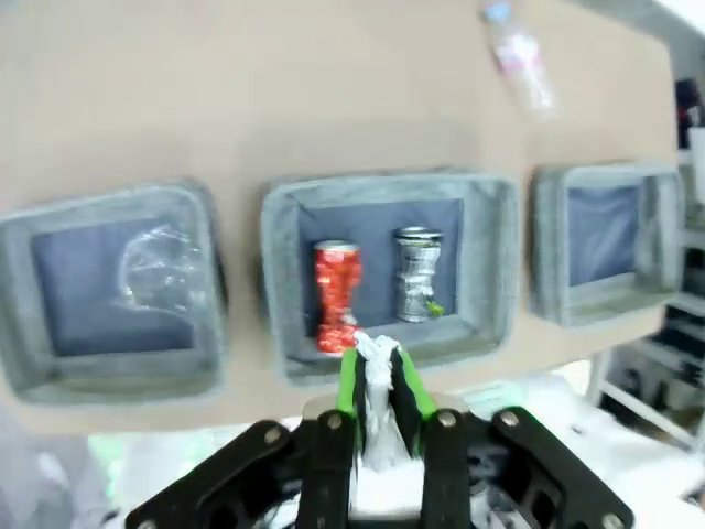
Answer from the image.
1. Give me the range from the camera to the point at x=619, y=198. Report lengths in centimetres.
Its depth is about 55.6 centimetres.
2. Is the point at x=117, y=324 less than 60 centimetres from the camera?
yep
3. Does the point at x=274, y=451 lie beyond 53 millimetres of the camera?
yep
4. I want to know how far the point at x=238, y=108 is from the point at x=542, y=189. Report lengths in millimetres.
The distance is about 394 millimetres.
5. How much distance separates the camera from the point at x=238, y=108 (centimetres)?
About 40.6 centimetres.
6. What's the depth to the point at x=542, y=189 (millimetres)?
486 millimetres or so.
